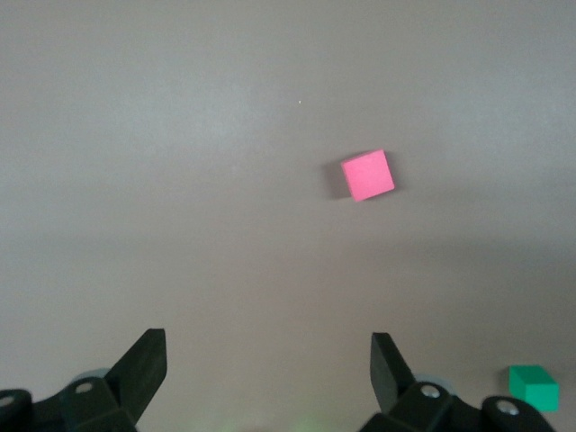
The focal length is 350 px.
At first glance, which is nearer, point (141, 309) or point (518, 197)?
point (518, 197)

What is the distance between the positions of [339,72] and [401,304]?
394 millimetres

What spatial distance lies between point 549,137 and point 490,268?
0.725ft

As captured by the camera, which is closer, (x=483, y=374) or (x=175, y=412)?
(x=483, y=374)

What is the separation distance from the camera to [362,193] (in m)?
0.508

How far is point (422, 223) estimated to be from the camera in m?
0.567

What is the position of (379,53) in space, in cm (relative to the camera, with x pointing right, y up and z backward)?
(13.3, 25.0, -52.0)

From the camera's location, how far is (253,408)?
26.13 inches

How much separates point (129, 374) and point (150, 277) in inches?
21.61

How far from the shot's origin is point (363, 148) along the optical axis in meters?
0.550

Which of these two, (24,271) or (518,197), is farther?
(24,271)

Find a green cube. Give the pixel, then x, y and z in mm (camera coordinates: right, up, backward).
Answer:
(533, 388), at (389, -270, -555)

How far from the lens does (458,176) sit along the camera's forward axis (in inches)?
21.54

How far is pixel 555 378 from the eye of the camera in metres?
0.601

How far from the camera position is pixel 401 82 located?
526 millimetres

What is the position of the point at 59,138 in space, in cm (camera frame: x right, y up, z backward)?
(-39.3, 13.9, -58.8)

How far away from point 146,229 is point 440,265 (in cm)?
50.6

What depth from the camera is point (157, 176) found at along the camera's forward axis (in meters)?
0.587

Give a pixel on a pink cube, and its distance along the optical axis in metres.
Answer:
(368,175), 0.502 metres
